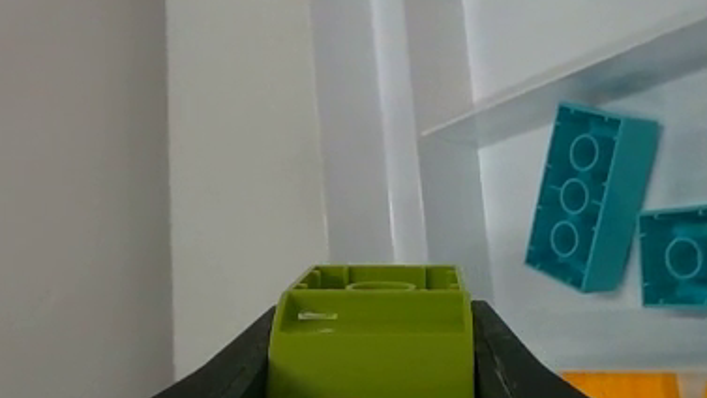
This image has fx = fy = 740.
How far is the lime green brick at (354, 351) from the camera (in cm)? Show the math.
True span ≈ 3.1 cm
Opposite edges: (270, 351), (471, 351)
Span in pixels = 471 - 270 = 201 px
Depth = focal length · true span / span in pixels = 740 · 3.1 / 201 = 11.4 cm
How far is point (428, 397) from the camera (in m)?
0.112
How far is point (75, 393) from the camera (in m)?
0.753
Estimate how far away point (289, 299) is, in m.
0.124
